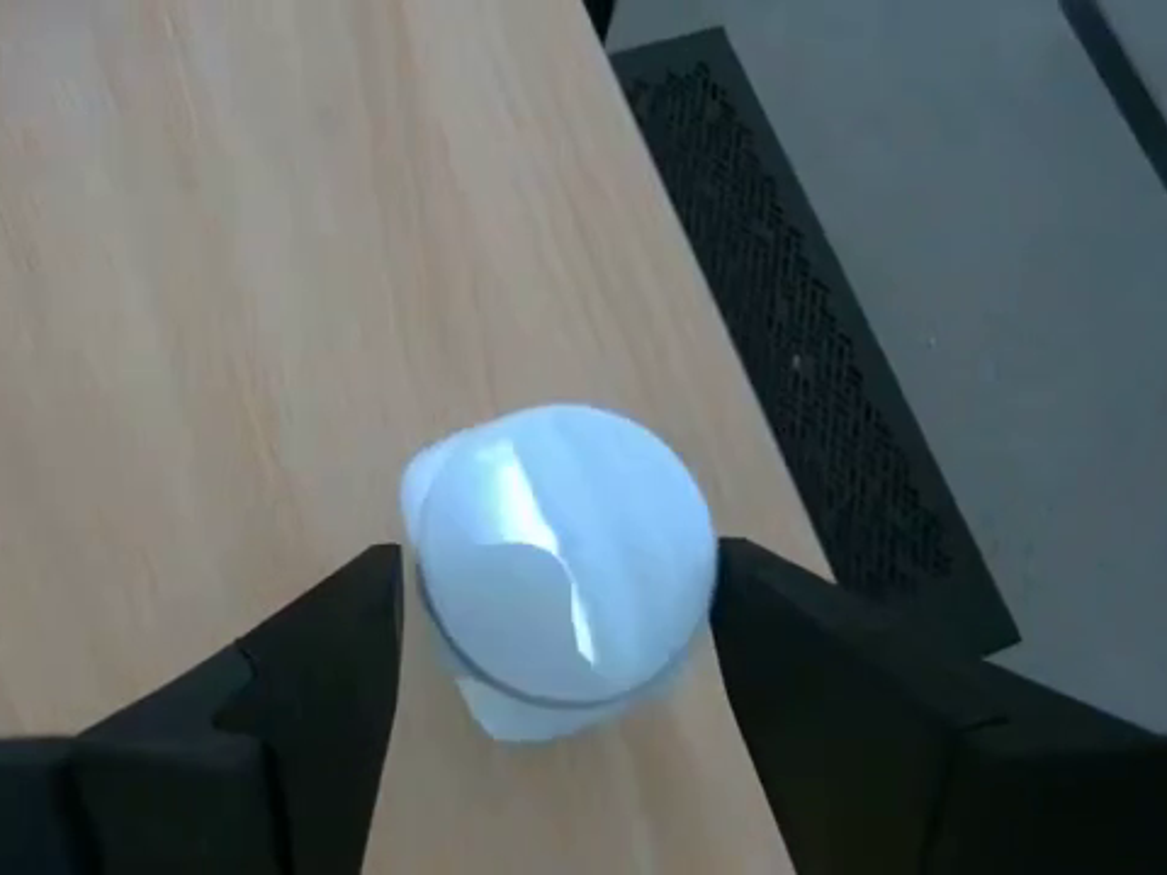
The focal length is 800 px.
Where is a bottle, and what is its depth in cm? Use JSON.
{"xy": [553, 506], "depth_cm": 9.9}
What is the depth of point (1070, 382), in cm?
117.8
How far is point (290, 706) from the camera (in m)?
0.07
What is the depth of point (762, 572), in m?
0.09
